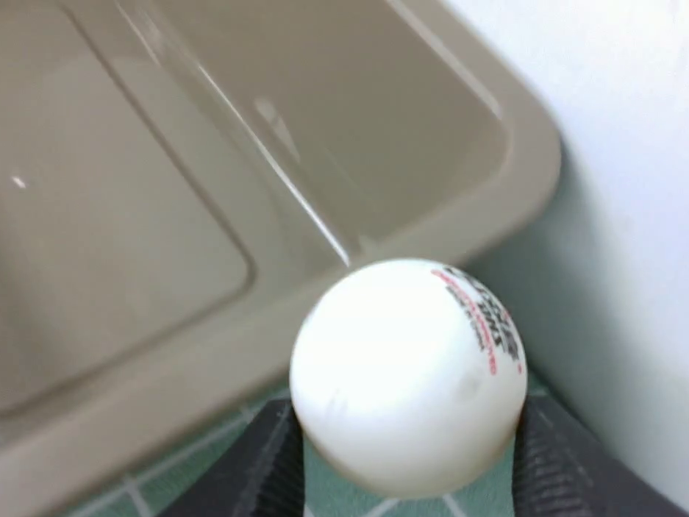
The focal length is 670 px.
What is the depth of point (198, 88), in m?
0.26
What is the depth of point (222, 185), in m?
0.24
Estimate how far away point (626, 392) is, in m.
0.21
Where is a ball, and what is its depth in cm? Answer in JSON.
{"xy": [409, 376], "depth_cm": 10.0}
